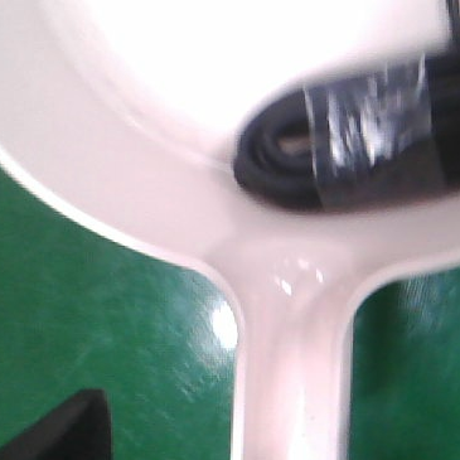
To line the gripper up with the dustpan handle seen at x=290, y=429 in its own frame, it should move 0.2 in left and 0.9 in down.
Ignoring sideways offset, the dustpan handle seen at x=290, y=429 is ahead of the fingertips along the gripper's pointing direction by 1.3 in.
